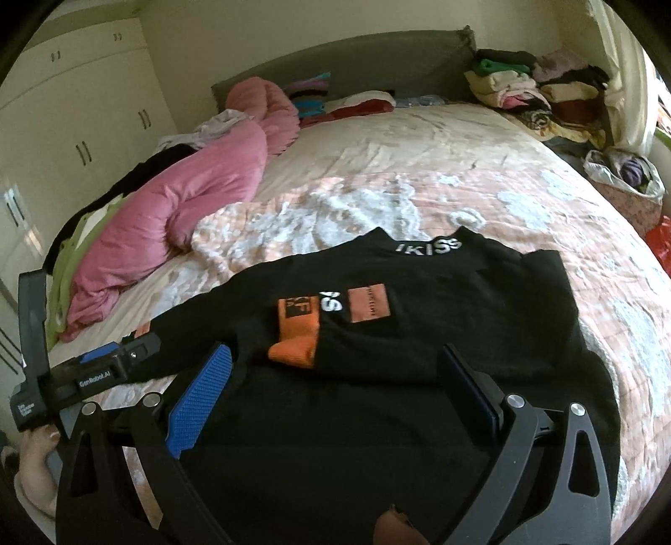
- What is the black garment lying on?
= A patterned bedspread on the bed
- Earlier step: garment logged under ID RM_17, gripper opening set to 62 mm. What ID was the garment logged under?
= The garment was logged under ID RM_17.
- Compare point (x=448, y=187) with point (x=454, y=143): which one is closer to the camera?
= point (x=448, y=187)
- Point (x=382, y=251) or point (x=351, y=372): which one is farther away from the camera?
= point (x=382, y=251)
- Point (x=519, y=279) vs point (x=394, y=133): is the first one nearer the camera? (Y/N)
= Y.
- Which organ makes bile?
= The liver
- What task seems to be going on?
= Folding a black top
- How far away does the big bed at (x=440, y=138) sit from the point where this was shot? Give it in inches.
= 28.8
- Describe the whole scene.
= A black long-sleeved top with orange patches is spread on a bed, with black gripper jaws reaching over it. Behind it are a rolled pink quilt, a dark headboard and piles of folded clothes. Pale cupboards stand along the left wall.
